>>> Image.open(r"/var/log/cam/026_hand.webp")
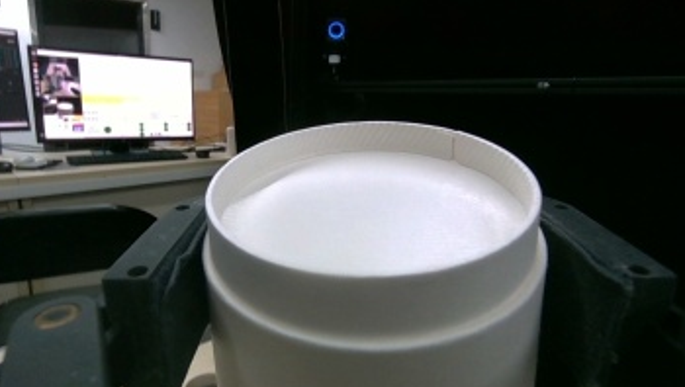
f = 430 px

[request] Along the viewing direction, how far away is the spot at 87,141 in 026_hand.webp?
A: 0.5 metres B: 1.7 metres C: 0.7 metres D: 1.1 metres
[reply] B
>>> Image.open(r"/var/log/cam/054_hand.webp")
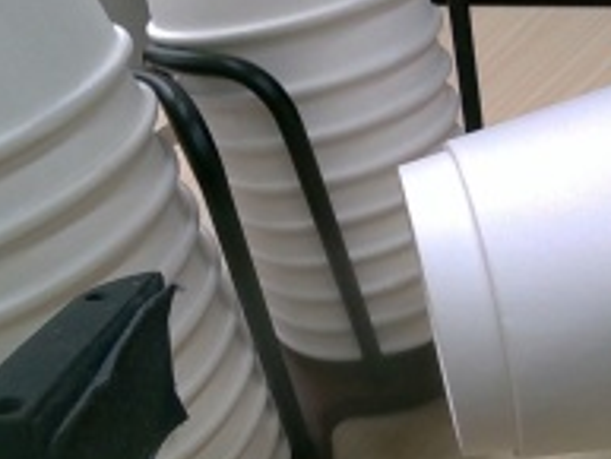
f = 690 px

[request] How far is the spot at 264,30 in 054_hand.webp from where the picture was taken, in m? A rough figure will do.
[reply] 0.2 metres
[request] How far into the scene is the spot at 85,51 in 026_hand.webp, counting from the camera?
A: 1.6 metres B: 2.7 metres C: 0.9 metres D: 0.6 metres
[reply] A
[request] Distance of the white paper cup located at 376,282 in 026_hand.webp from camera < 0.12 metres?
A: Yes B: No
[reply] A
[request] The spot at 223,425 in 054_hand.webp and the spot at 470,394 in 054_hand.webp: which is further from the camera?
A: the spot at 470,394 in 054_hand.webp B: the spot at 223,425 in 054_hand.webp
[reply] B
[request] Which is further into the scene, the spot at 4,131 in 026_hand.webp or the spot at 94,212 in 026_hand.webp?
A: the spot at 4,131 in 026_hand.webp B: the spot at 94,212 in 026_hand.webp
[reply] A
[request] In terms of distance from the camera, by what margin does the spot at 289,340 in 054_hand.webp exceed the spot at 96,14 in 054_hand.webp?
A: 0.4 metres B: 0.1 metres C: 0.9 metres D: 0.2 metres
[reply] B
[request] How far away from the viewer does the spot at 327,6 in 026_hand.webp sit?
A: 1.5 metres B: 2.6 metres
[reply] A
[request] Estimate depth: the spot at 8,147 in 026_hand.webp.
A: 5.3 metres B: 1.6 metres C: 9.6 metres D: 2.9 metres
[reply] B
